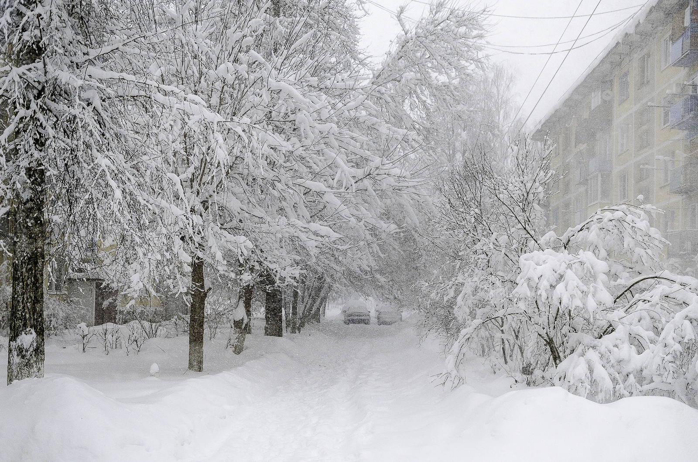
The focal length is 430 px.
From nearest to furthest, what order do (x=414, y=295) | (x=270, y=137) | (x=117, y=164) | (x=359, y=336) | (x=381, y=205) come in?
(x=117, y=164)
(x=270, y=137)
(x=381, y=205)
(x=414, y=295)
(x=359, y=336)

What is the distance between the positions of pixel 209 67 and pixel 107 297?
742 inches

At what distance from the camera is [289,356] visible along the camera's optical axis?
43.3 feet

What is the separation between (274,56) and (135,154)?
336 cm

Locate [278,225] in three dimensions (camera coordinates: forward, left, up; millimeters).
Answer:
(7836, 1269, 91)

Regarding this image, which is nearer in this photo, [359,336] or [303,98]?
[303,98]

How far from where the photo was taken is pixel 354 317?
32.8 metres

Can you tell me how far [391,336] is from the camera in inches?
900

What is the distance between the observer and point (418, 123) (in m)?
10.9

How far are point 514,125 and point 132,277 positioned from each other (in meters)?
15.4

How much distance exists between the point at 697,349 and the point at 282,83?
19.8 feet

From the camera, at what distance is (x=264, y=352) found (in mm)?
12438

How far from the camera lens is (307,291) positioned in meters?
21.3

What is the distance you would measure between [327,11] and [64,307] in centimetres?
1213

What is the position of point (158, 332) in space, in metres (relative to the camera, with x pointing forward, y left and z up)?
(16.33, 7.21, -3.83)

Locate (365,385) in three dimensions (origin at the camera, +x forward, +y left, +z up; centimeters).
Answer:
(927, -35, -333)

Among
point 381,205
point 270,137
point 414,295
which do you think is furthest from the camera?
point 414,295

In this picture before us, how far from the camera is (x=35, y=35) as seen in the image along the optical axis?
4957mm

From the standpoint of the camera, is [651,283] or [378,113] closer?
[651,283]

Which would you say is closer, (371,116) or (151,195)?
(151,195)

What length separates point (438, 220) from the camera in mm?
9680

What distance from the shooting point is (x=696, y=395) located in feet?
14.6

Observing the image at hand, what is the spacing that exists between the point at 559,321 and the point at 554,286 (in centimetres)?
84
